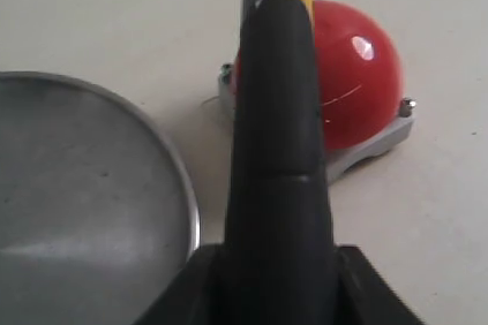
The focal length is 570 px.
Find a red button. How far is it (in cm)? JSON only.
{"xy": [359, 77], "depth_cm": 27.1}
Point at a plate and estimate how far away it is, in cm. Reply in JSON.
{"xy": [49, 181], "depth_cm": 30.3}
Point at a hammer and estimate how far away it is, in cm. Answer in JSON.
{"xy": [278, 112], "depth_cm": 10.0}
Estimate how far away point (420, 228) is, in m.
0.302
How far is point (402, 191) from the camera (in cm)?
31.4
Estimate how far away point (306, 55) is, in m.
0.108
